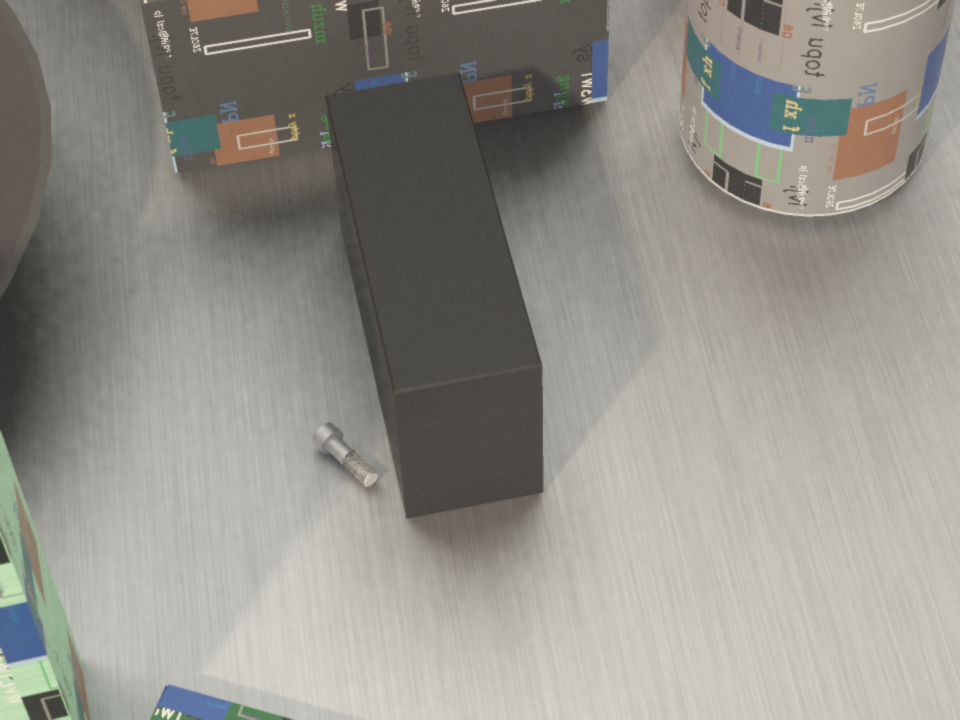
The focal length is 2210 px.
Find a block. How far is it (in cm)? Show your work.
Pixel: (437, 296)
Edge pixels: (393, 84), (487, 502)
Apparent size = √((487 − 393)² + (502 − 84)²) = 428 px
Physical size ≈ 11.7 cm
Distance from the camera = focal length × physical size ÷ apparent size = 2210 × 11.7 ÷ 428 = 60.4 cm
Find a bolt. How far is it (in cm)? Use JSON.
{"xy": [343, 452], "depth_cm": 59.3}
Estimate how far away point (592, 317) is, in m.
0.626
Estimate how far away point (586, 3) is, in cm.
64.0
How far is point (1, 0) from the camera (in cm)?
64.4
